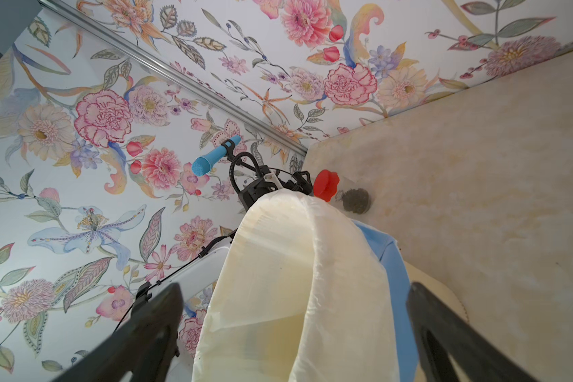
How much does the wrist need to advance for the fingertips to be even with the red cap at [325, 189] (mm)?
389 millimetres.
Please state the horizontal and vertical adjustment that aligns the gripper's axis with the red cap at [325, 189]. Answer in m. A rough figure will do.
0.07 metres right, then 0.18 metres down.
